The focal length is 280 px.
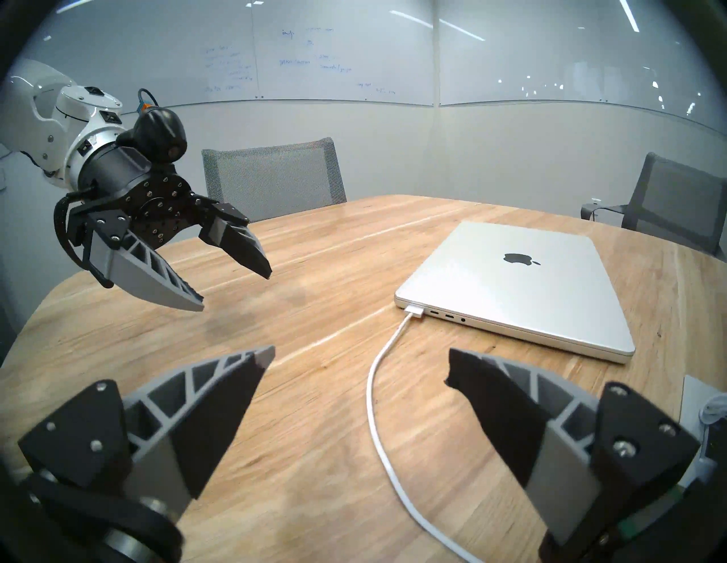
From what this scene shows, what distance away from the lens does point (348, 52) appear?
1825 millimetres

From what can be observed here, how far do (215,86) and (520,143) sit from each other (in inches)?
86.87

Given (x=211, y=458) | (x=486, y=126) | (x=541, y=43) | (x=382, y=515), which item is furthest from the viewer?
(x=486, y=126)

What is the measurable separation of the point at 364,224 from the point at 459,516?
0.532m

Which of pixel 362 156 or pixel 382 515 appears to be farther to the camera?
pixel 362 156

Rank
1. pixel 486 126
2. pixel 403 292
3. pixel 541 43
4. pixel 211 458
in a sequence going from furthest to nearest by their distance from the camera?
pixel 486 126
pixel 541 43
pixel 403 292
pixel 211 458

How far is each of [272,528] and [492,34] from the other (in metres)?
2.939

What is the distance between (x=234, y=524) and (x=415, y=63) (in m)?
2.923

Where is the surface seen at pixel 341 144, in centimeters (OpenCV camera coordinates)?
(-13.8, -98.3, 203.8)

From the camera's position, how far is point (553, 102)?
1.747 metres

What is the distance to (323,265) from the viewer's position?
402 millimetres

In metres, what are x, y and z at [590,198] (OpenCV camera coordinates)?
(1.677, -0.554, 1.772)

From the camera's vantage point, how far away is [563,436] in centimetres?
5.3

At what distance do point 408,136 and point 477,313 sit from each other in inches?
99.69

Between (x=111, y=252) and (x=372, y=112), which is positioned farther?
(x=372, y=112)

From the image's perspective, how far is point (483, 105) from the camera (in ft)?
7.109

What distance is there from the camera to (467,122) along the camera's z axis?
7.646 ft

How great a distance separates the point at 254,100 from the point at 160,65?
57.1cm

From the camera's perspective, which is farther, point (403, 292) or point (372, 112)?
point (372, 112)

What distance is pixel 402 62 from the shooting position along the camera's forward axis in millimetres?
2122

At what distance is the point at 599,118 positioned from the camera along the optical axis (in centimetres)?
155.0

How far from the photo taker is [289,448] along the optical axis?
0.519 feet

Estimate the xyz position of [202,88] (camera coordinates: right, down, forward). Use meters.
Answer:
(-0.896, -1.057, 1.385)
